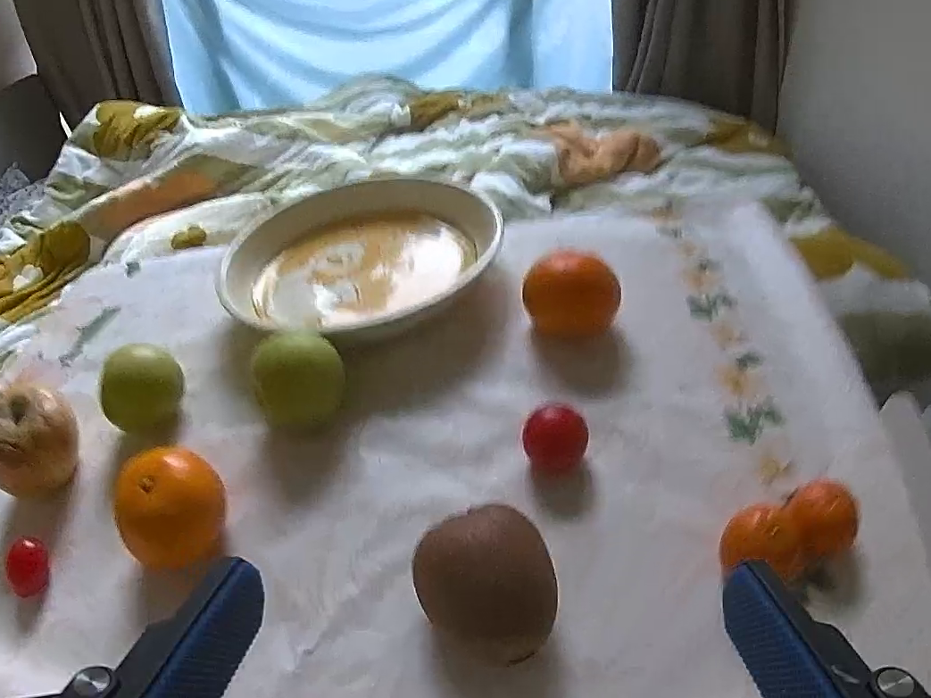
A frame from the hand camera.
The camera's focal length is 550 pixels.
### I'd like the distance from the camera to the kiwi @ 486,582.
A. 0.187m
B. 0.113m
A. 0.187m

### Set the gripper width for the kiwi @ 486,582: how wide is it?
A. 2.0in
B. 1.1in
A. 2.0in

